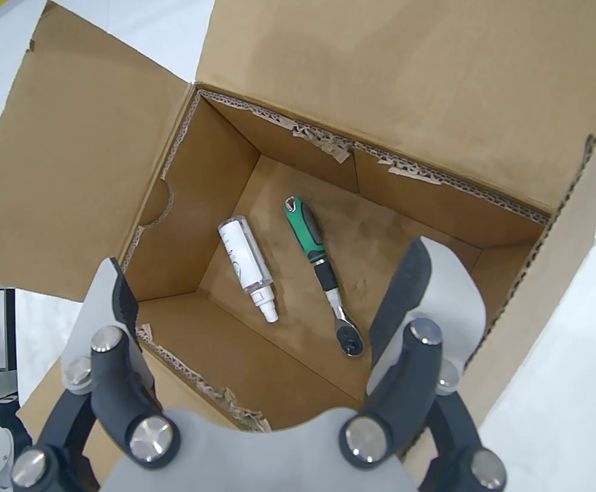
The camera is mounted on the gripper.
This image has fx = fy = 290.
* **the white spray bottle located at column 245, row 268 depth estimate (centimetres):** 37
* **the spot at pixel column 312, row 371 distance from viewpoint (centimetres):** 37
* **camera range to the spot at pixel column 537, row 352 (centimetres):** 32
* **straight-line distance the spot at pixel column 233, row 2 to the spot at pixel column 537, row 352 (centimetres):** 45
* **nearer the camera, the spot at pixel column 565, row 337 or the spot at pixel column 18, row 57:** spot at pixel column 565, row 337
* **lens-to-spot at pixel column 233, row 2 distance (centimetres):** 23
